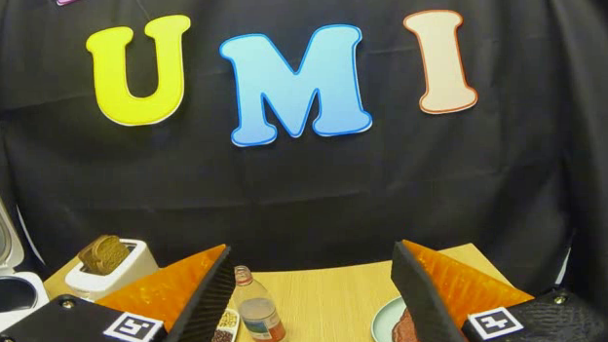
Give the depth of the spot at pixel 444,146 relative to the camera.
The spot at pixel 444,146 has a depth from the camera of 0.726 meters.
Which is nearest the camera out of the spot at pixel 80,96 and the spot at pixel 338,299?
From the camera's viewpoint, the closer of the spot at pixel 80,96 and the spot at pixel 338,299 is the spot at pixel 338,299.
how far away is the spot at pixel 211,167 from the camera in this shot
The estimated depth of the spot at pixel 211,167 from the camera is 0.744 meters.
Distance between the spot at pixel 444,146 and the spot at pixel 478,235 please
Straight-line distance, the spot at pixel 444,146 to the spot at pixel 478,235: 0.319 meters.
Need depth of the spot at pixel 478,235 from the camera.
In this image, the depth of the spot at pixel 478,235 is roughly 0.777 meters.
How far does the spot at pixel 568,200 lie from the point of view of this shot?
Measured from the camera, the spot at pixel 568,200 is 0.650 meters away.
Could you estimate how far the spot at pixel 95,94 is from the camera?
The spot at pixel 95,94 lies at roughly 0.689 meters from the camera.
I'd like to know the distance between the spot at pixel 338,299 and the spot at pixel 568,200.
Measured in 3D, the distance from the spot at pixel 338,299 to the spot at pixel 568,200 is 0.688 meters.
